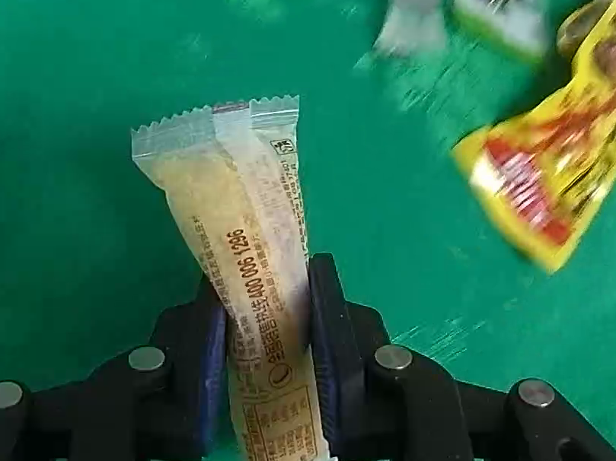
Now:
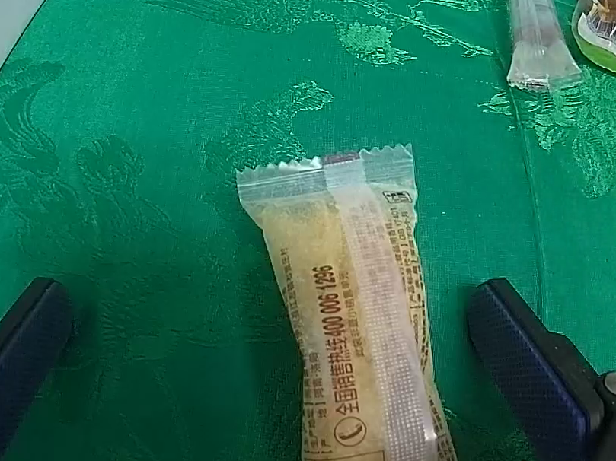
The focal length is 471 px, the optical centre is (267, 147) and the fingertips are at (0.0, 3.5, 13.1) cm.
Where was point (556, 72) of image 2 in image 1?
[424, 41]
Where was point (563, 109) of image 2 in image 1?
[426, 73]
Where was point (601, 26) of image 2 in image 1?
out of view
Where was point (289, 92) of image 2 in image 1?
[173, 45]
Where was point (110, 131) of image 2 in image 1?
[14, 83]
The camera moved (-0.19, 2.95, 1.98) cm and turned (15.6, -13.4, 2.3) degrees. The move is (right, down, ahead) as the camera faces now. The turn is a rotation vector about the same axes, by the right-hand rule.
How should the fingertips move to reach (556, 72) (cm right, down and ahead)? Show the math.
Match in image 1: (424, 41)
Lens distortion: noticeable, but triangulation still works here
With the camera's turn undone = (424, 41) rotated by (-15.6, 13.4, -2.3) degrees = (551, 158)
Shift in y = 158 − 72 = 86 px
Pixels from centre = 158 − 147 = 11 px
Depth = (focal length × move down − pixels from centre × move ahead) ÷ shift = (471 × 2.95 − 11 × 1.98) ÷ 86 = (1389.45 − 21.78) ÷ 86 = 1367.67 ÷ 86 = 15.9 cm
Right of the camera ≈ 11.4 cm
Down from the camera ≈ -3.0 cm
From the fingertips = (right, down, depth) − fingertips = (11.4, -3.0, 15.9) − (0.0, 3.5, 13.1) = (11.4, -6.5, 2.8) cm
Between the fingers? no
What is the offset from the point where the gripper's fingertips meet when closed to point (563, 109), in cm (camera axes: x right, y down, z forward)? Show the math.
Match in image 1: (426, 73)
Lens distortion: noticeable, but triangulation still works here
With the camera's turn undone = (426, 73) rotated by (-15.6, 13.4, -2.3) degrees = (560, 192)
Shift in y = 192 − 109 = 83 px
Pixels from centre = 192 − 147 = 45 px
Depth = (focal length × move down − pixels from centre × move ahead) ÷ shift = (471 × 2.95 − 45 × 1.98) ÷ 83 = (1389.45 − 89.1) ÷ 83 = 1300.35 ÷ 83 = 15.7 cm
Right of the camera ≈ 11.5 cm
Down from the camera ≈ -1.5 cm
From the fingertips = (right, down, depth) − fingertips = (11.5, -1.5, 15.7) − (0.0, 3.5, 13.1) = (11.5, -5.0, 2.6) cm
Between the fingers? no
